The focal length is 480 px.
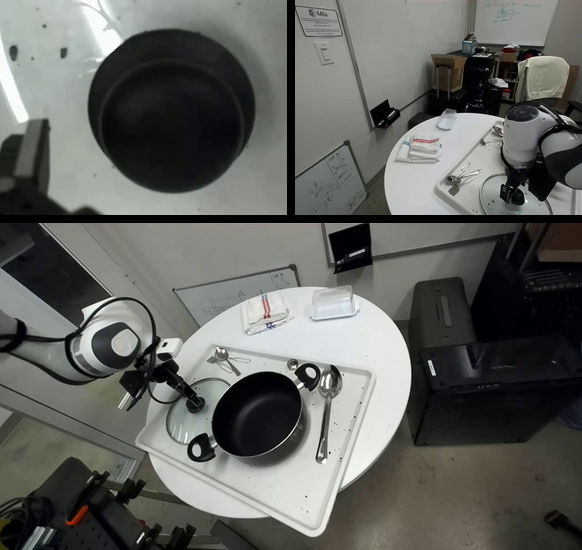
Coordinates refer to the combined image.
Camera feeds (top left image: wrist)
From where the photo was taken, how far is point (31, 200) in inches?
4.31

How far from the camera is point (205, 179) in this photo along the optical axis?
169 mm

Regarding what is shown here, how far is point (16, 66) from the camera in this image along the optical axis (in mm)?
214

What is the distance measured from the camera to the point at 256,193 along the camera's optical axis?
0.222 meters

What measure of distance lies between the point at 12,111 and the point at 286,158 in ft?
0.407

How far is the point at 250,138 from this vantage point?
0.214 m

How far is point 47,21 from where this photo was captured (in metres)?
0.206

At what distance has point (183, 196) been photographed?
8.87 inches

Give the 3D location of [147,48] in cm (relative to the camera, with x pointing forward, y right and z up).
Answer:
(17.7, 0.1, 2.2)

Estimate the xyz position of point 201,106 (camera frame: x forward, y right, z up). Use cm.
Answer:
(16.0, 1.8, 0.1)

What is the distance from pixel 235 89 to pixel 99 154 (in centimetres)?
7.6

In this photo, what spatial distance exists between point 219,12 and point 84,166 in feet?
0.305

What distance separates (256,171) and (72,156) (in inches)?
3.27

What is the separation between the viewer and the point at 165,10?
201 mm

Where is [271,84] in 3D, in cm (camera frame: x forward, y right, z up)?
(20.7, 5.2, 1.0)

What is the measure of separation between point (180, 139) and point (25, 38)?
9.1 cm

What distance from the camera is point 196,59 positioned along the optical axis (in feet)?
0.561

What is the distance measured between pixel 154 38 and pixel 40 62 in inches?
2.36
